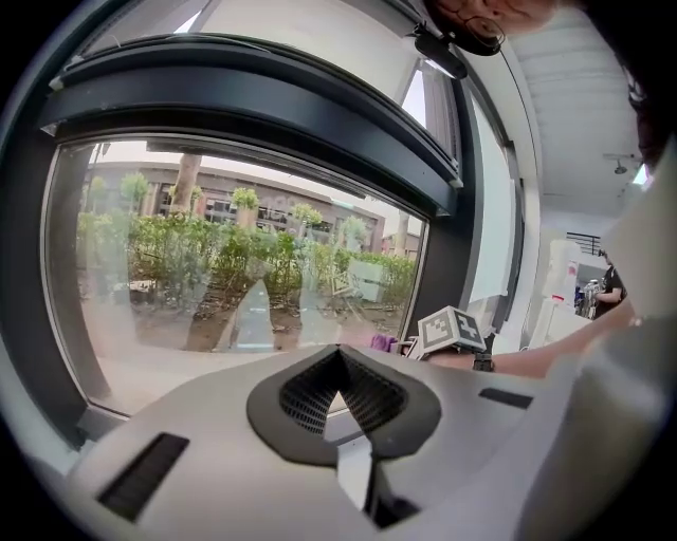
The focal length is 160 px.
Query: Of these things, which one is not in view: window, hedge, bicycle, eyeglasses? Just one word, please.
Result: Bicycle
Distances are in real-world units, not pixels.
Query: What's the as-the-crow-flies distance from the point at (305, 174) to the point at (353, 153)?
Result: ~9.1 cm
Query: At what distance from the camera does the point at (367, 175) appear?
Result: ~23.4 cm
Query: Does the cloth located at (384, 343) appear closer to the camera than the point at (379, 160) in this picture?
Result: no
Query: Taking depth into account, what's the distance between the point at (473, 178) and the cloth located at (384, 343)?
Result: ~42.8 cm
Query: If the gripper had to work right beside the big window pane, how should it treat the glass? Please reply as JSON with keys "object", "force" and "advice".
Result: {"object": "window pane", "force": "light", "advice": "Move slowly near the glass and avoid knocking or scratching it with the hard tips."}
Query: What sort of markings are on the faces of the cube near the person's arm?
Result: Black-and-white square tag patterns
